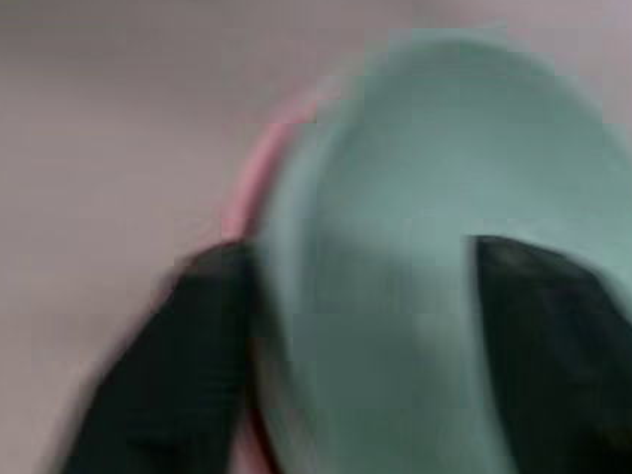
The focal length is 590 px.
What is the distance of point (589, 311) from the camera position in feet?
0.235

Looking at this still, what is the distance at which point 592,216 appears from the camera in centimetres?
17.1

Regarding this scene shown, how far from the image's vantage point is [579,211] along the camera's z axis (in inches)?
6.66

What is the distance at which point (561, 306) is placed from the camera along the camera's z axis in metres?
0.074

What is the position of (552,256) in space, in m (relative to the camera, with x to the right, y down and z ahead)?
(0.035, 0.003, 0.087)

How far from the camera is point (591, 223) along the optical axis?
171mm

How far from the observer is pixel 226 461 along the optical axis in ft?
0.250

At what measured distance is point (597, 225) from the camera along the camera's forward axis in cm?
17.1

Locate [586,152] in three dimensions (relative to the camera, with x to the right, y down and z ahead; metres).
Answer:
(0.078, -0.025, 0.169)

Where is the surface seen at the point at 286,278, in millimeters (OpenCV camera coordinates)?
(-5, 6, 91)

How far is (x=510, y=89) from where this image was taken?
0.150m

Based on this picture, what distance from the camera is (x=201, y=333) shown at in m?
0.071
